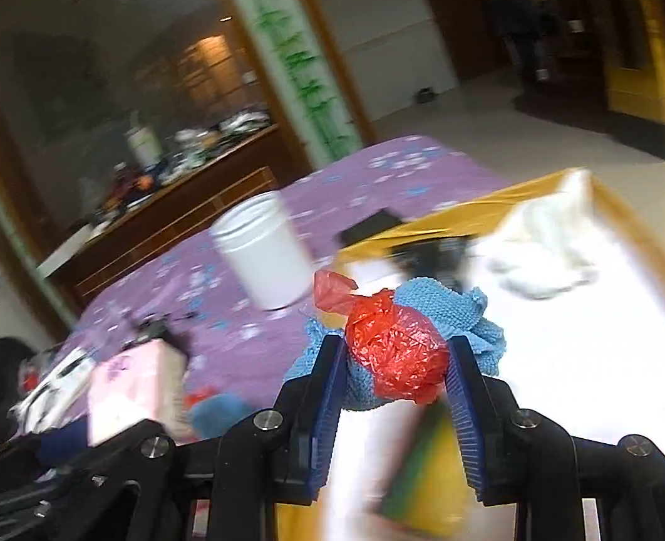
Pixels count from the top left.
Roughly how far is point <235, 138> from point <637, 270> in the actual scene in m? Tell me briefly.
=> About 1.29 metres, straight-line.
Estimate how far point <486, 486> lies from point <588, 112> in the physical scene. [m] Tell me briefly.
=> Straight line: 2.79 metres.
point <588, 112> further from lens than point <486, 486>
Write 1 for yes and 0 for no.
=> 1
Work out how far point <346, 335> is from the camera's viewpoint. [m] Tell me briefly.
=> Close to 0.12 metres.
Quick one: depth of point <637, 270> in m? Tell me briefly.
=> 0.20 metres, roughly.
